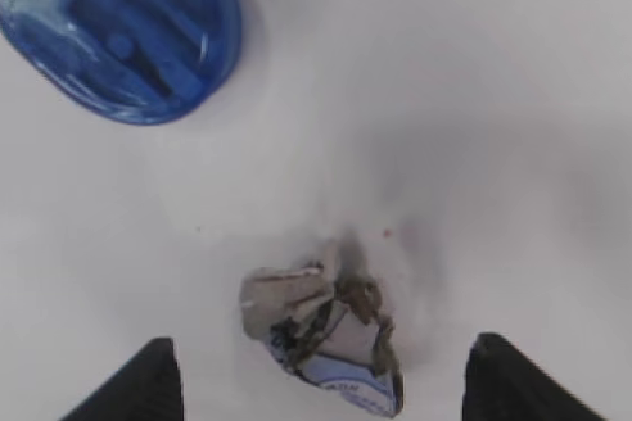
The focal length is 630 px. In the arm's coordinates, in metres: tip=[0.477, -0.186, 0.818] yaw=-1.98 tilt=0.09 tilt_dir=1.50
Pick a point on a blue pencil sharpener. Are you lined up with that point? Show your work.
Blue pencil sharpener: at (127, 22)
Going straight down, the gripper lands at: (323, 322)
Error right in the image ≈ -0.035 m
Error up in the image ≈ 0.059 m
Image right, in the arm's axes = (cos(yaw), sin(yaw)) = (cos(-1.98), sin(-1.98)) = (-0.398, -0.917)
Image up, in the arm's axes = (-sin(yaw), cos(yaw)) = (0.917, -0.398)
Move = error right × image right + error up × image up = -0.035 × (-0.398, -0.917) + 0.059 × (0.917, -0.398) = (0.068, 0.009) m
New position = tip + move = (0.477, -0.186) + (0.068, 0.009) = (0.545, -0.177) m
Distance to move = √(0.068² + 0.009²) = 0.069 m
Lined up (within 0.02 m)? 0.069 ≥ 0.02, so no
